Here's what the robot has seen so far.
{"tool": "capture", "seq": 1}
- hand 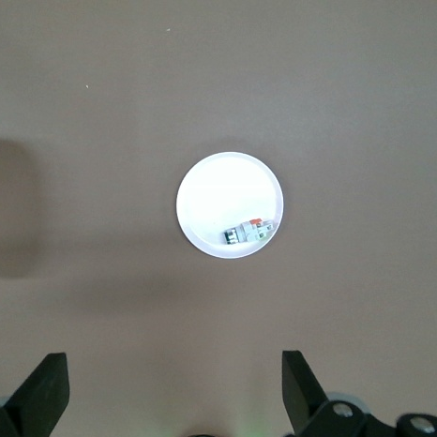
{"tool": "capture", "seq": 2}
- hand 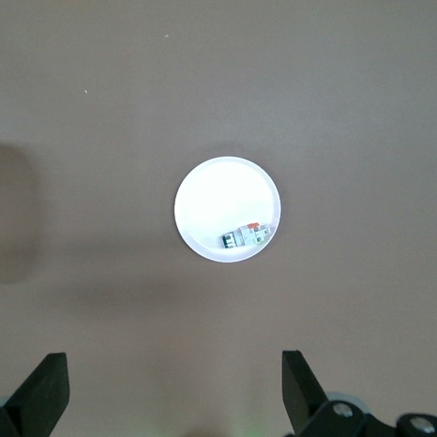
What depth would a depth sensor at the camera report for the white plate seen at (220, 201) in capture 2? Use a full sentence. Seen from the camera, the white plate seen at (220, 201) in capture 2 lies at a depth of 644 mm.
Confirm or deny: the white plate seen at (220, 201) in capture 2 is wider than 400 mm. no
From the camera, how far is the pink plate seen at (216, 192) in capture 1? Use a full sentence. The z-distance from the camera to the pink plate seen at (216, 192) in capture 1 is 639 mm.
